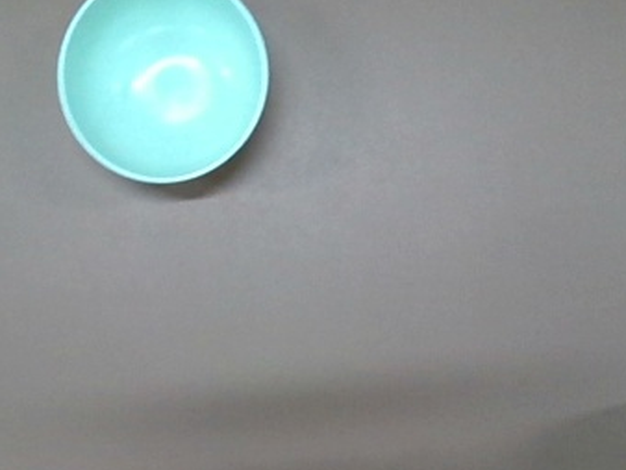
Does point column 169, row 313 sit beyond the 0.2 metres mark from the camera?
Yes
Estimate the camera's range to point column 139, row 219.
0.514 metres
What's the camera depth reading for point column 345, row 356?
0.519 metres
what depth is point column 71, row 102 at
0.469 metres
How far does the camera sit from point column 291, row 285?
0.518 metres
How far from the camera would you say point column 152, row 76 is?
0.506 metres
